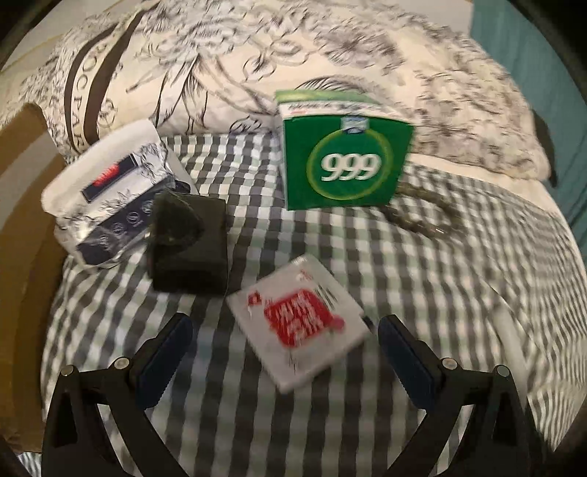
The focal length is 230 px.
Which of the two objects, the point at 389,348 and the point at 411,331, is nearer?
the point at 389,348

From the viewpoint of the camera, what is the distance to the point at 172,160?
15.6cm

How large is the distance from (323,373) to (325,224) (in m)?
0.099

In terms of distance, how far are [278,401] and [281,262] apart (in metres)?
0.083

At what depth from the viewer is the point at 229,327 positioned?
0.383ft

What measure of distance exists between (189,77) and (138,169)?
121 millimetres

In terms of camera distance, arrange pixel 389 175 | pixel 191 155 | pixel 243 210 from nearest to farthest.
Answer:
pixel 389 175, pixel 243 210, pixel 191 155

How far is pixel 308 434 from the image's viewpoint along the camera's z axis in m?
0.085

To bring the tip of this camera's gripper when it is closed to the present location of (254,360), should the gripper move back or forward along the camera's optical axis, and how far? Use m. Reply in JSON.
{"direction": "back", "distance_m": 0.024}

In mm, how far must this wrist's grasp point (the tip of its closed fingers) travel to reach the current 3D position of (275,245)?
43

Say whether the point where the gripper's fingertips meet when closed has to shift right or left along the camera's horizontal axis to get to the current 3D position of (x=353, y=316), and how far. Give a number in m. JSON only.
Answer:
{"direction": "right", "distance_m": 0.039}

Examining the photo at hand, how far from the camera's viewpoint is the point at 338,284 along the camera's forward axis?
0.132 meters

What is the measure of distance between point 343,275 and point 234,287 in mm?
66

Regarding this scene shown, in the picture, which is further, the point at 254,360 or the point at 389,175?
the point at 389,175

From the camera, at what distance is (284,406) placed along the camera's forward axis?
9.4cm

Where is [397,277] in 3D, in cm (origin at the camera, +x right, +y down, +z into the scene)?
(7.4, 1.8, 13.5)

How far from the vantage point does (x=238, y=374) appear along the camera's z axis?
0.335ft

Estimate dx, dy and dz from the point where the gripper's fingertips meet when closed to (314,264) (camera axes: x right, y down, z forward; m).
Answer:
(0.018, -0.027, 0.010)

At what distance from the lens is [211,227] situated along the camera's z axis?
126 mm

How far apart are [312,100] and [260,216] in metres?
0.090

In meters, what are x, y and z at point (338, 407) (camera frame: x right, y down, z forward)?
(0.027, 0.080, 0.093)

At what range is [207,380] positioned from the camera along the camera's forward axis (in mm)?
99

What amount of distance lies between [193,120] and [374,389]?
0.270 meters

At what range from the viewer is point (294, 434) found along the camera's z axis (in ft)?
0.279

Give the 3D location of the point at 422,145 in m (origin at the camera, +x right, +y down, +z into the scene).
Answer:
(0.162, -0.124, 0.210)

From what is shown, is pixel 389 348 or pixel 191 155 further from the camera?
pixel 191 155

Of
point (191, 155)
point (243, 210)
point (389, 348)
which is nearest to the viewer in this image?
point (389, 348)
